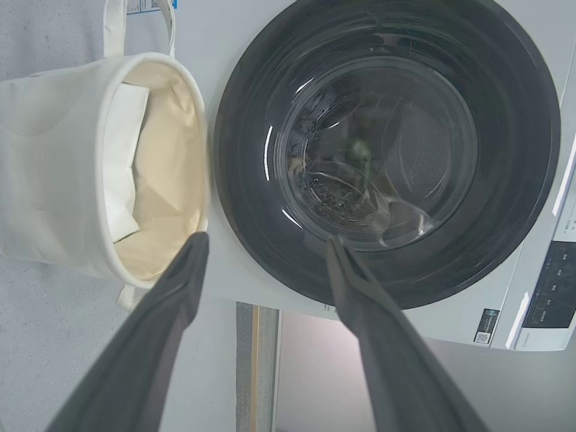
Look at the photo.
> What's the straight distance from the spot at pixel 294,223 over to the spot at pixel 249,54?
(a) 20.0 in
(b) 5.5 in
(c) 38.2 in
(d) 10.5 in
d
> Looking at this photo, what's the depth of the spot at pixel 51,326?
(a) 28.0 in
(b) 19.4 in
b
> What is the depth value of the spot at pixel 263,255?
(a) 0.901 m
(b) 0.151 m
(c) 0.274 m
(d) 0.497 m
d
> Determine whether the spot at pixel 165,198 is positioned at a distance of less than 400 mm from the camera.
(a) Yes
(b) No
b
